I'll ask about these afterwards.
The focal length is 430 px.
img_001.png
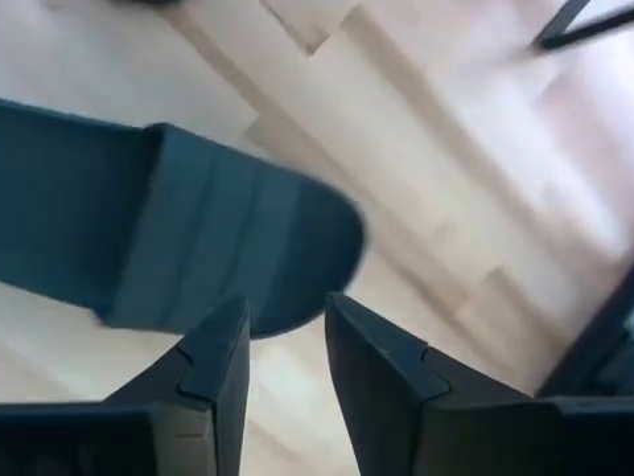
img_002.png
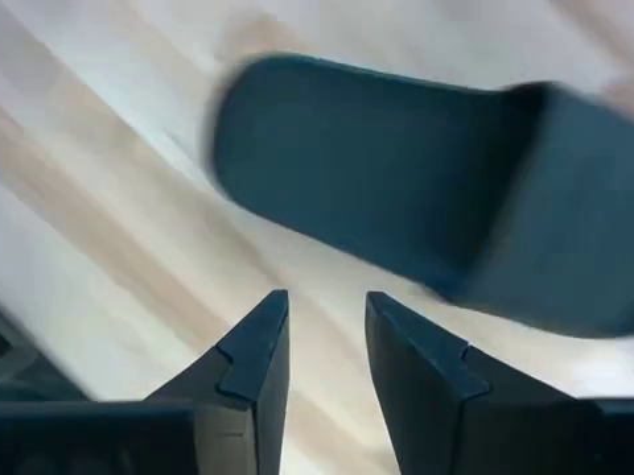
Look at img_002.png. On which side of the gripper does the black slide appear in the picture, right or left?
right
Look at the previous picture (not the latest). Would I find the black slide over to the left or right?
left
